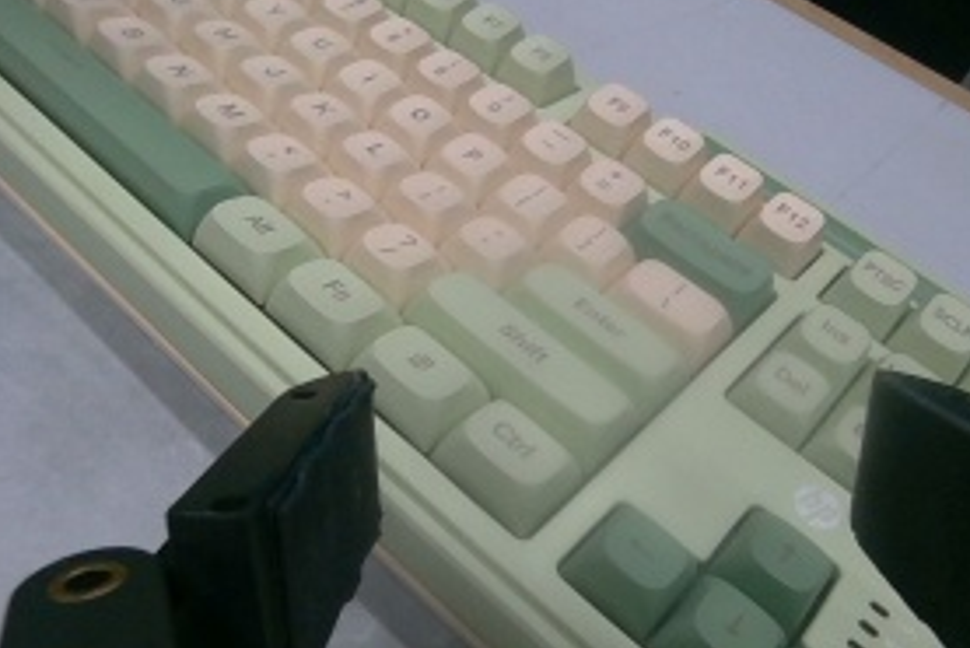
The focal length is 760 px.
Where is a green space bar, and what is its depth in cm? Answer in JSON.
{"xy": [110, 120], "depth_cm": 16.4}
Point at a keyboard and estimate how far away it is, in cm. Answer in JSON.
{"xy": [337, 169], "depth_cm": 17.6}
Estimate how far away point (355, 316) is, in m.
0.144
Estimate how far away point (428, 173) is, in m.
0.177
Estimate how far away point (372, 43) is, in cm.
20.5
